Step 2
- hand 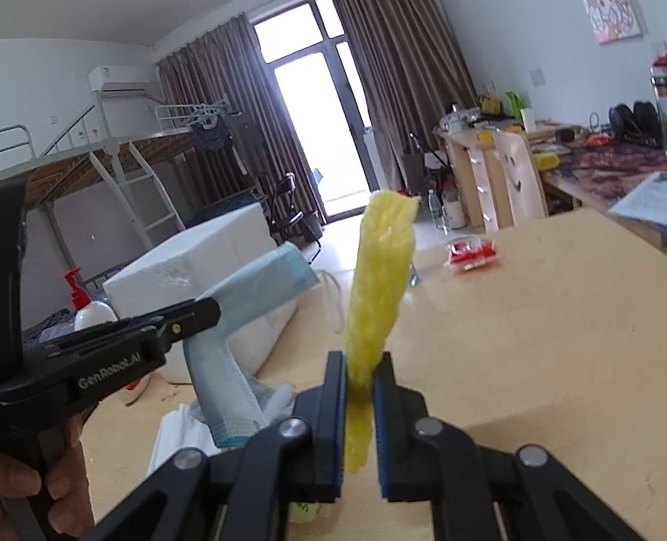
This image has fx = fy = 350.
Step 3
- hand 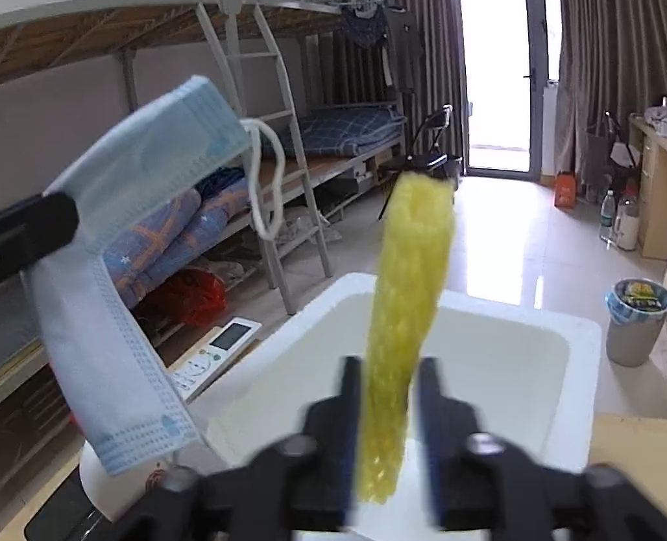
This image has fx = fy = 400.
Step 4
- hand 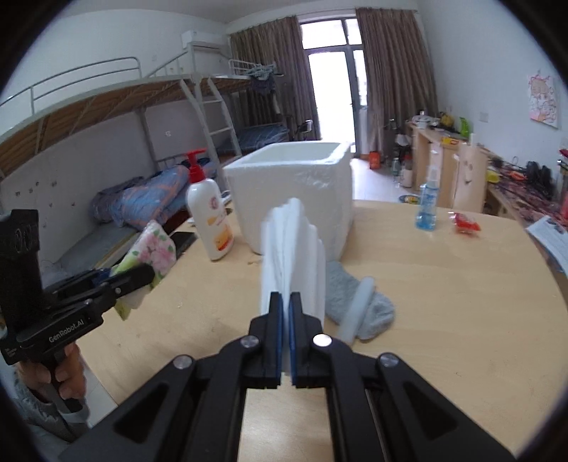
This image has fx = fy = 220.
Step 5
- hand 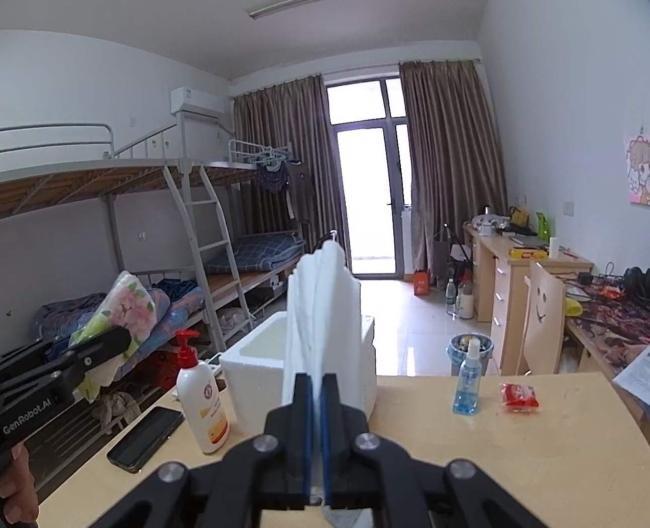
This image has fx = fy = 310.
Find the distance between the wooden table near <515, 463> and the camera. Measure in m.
In camera coordinates, the wooden table near <515, 463> has a depth of 0.30 m.
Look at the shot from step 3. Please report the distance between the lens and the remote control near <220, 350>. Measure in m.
The remote control near <220, 350> lies at roughly 0.46 m from the camera.
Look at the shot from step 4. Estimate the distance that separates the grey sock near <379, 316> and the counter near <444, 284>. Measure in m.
The vector from the grey sock near <379, 316> to the counter near <444, 284> has a length of 0.14 m.
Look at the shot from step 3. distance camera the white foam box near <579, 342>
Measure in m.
Seen from the camera, the white foam box near <579, 342> lies at a depth of 0.18 m.
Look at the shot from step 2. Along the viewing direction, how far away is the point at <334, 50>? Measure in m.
In camera coordinates, the point at <334, 50> has a depth of 3.25 m.
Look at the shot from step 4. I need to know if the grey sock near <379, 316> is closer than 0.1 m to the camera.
No
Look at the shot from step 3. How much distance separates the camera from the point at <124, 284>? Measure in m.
The range from the camera to the point at <124, 284> is 1.19 m.
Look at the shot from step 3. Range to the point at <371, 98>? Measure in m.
The point at <371, 98> appears at a camera distance of 3.49 m.
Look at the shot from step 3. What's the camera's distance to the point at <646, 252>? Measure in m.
From where the picture was taken, the point at <646, 252> is about 1.80 m away.
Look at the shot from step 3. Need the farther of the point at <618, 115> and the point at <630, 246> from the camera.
Between the point at <618, 115> and the point at <630, 246>, the greater distance from the camera belongs to the point at <618, 115>.
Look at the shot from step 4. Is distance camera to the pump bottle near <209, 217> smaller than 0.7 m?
Yes
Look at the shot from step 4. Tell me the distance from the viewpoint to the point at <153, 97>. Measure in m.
The point at <153, 97> appears at a camera distance of 1.57 m.
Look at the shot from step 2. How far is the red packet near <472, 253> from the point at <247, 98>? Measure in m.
The 3D distance between the red packet near <472, 253> and the point at <247, 98> comes to 3.75 m.
